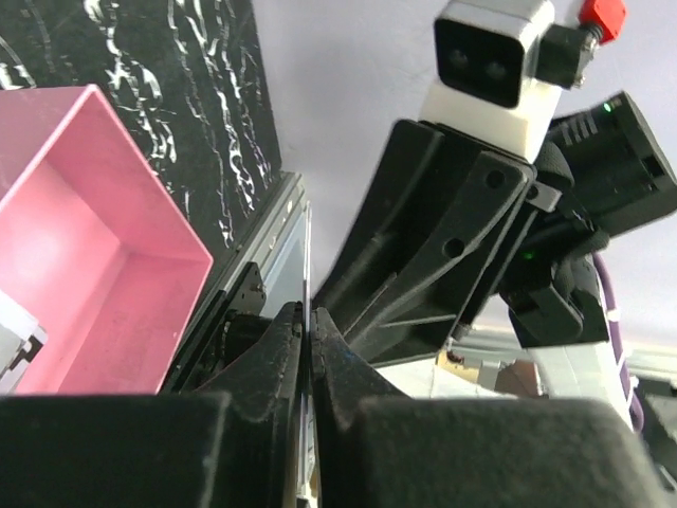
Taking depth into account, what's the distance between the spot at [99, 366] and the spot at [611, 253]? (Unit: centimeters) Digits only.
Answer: 64
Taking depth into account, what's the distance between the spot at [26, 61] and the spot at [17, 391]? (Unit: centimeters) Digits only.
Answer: 19
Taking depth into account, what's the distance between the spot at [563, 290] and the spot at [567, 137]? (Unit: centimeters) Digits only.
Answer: 9
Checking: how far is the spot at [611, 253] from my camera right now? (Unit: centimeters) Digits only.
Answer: 64
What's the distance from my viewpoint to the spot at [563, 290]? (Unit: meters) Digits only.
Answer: 0.29
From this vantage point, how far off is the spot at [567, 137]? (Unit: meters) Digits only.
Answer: 0.25
